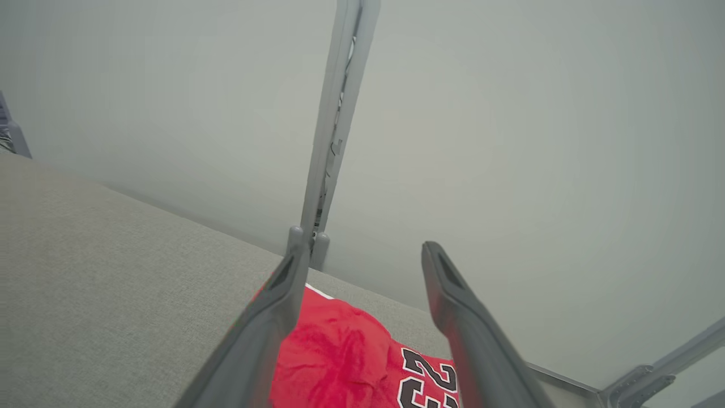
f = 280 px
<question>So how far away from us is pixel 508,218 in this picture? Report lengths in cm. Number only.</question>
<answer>60.9</answer>
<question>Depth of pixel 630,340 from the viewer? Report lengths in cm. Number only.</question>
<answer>64.9</answer>
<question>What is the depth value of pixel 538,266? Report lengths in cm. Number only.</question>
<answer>63.8</answer>
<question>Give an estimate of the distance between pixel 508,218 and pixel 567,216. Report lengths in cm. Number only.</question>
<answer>11.3</answer>
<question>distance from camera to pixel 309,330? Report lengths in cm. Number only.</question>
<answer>30.2</answer>
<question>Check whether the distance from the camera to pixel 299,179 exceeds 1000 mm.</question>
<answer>nope</answer>
